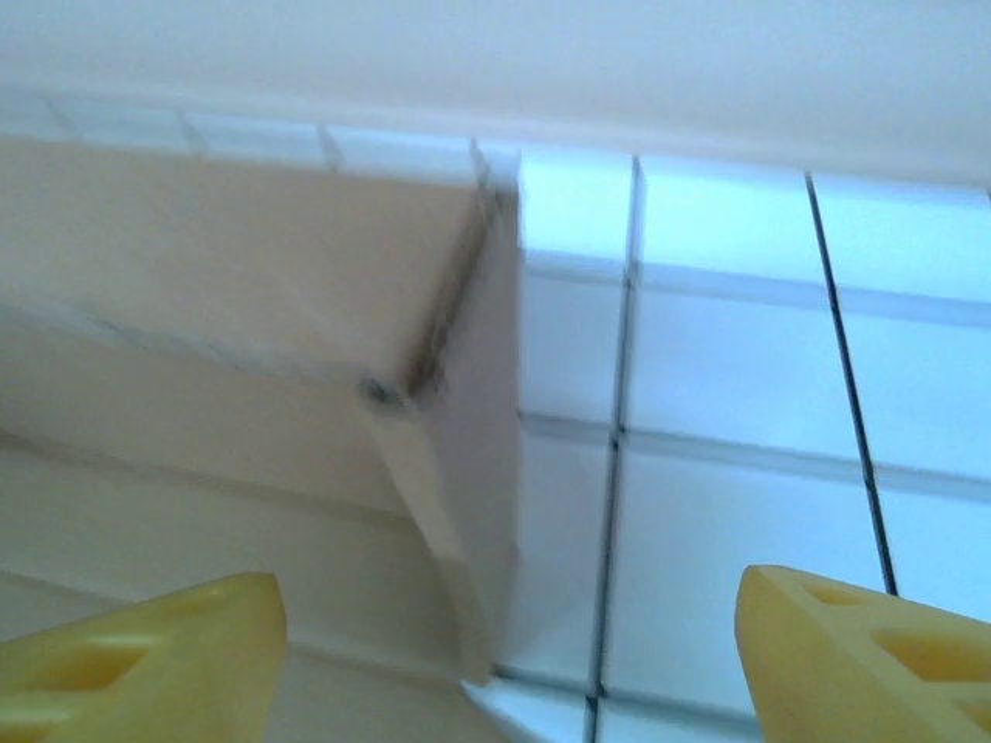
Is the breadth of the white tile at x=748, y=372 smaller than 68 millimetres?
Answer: no
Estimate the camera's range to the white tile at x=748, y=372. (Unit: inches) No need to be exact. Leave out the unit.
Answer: 11
